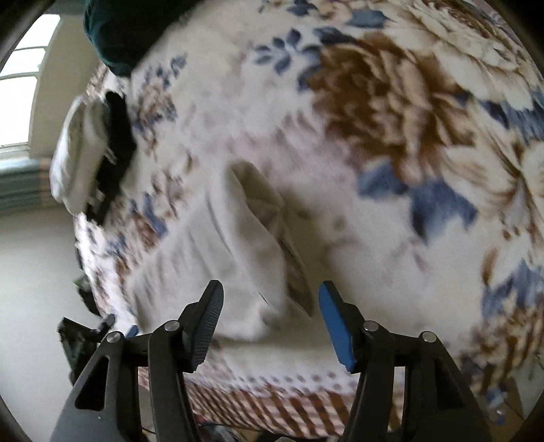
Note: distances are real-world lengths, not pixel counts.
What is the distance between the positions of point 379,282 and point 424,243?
52 millimetres

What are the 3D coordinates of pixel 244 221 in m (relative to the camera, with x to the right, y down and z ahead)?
(-0.022, -0.005, 0.163)

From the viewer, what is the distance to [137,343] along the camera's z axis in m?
0.064

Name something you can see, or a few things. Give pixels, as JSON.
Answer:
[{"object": "bright window", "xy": [20, 82]}]

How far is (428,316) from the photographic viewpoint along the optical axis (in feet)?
0.444

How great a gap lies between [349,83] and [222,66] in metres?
0.185

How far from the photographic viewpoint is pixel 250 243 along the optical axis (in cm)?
16.2

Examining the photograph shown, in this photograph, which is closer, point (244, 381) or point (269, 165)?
point (269, 165)

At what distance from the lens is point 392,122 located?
0.146m

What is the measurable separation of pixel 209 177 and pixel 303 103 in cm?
14.8

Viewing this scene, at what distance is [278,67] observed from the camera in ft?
0.629

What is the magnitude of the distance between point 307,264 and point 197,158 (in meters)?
0.203

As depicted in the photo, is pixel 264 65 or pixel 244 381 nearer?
pixel 264 65

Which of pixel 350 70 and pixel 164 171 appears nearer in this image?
pixel 350 70

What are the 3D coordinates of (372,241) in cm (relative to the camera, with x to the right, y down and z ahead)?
(8.6, 1.1, 16.5)

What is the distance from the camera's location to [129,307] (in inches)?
19.04

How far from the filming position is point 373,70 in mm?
144

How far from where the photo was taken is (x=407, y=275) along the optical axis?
14.8 cm
